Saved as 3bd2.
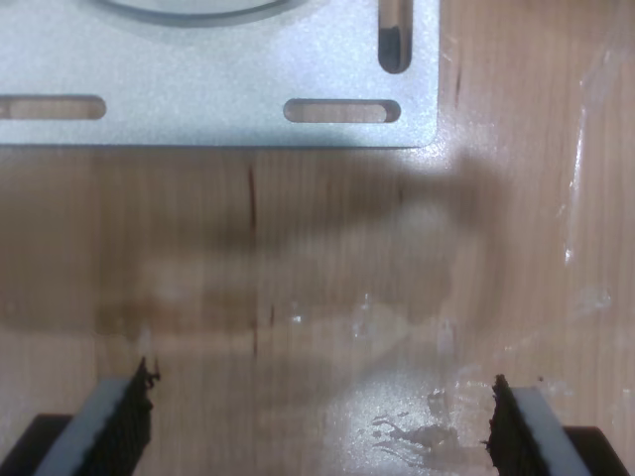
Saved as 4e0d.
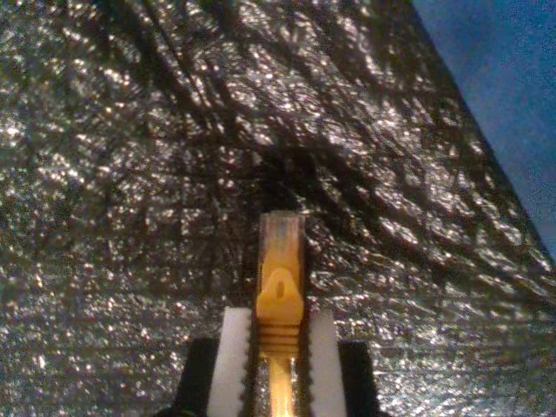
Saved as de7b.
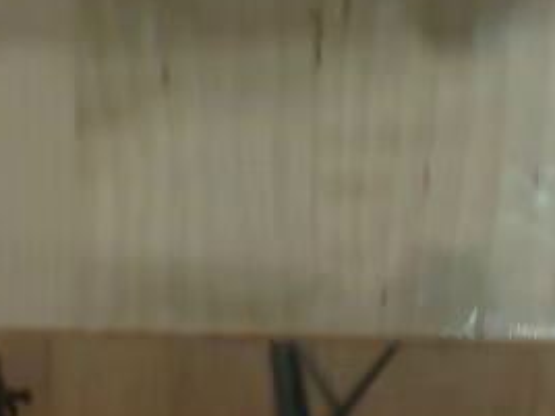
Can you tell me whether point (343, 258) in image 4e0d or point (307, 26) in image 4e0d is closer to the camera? point (307, 26) in image 4e0d
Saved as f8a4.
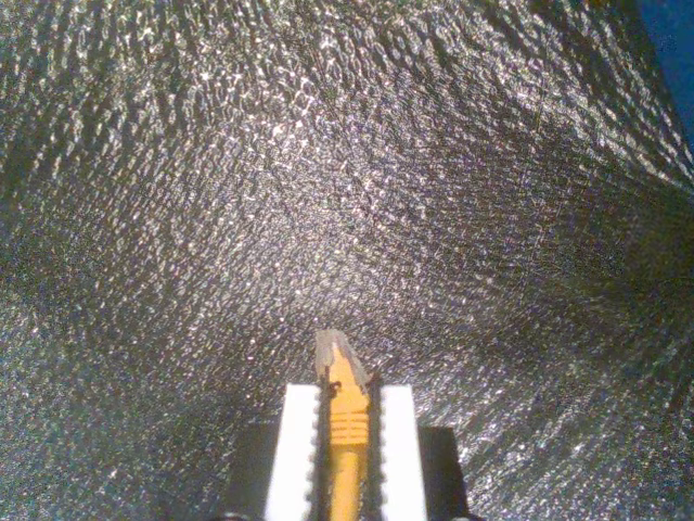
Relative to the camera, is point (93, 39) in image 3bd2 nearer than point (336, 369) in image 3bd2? yep
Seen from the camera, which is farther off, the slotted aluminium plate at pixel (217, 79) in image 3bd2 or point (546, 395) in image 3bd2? point (546, 395) in image 3bd2
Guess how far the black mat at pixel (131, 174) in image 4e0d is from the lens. 143 mm
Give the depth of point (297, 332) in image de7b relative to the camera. 237 mm
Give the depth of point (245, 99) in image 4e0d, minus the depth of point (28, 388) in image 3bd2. -27 mm
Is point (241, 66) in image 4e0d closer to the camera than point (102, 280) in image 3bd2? yep
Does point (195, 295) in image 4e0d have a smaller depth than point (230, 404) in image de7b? yep
